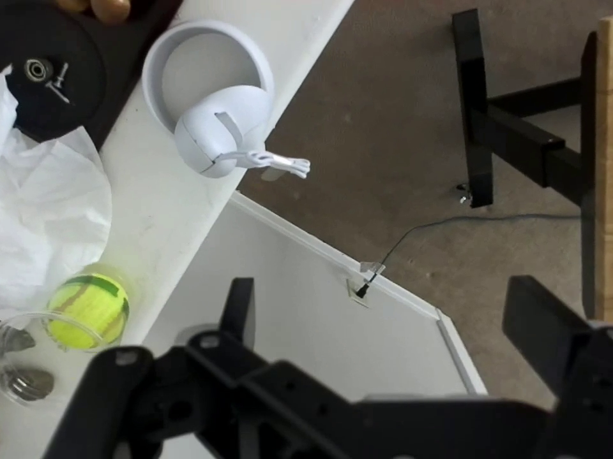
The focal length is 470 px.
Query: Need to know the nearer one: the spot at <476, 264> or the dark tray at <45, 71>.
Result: the dark tray at <45, 71>
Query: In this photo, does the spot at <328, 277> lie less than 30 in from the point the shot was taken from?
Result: no
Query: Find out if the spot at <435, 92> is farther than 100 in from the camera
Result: no
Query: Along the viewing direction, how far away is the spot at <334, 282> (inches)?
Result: about 60.7 in
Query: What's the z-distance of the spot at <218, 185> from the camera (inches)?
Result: about 15.2 in
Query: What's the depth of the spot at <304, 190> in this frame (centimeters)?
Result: about 163.8 cm
